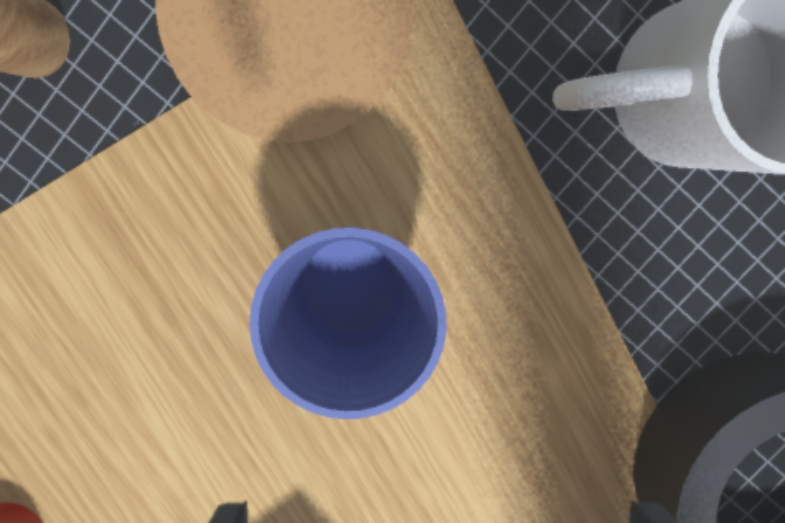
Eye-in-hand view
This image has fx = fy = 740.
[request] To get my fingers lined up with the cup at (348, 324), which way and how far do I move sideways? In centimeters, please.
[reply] left by 2.8 cm
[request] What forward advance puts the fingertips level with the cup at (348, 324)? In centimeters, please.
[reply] 17.2 cm
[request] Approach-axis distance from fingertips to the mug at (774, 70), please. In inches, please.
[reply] 7.1 in
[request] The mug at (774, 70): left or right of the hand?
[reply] right
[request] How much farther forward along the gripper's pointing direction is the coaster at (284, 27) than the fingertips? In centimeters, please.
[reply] 17.3 cm
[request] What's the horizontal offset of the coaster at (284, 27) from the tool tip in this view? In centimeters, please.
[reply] left by 5.2 cm
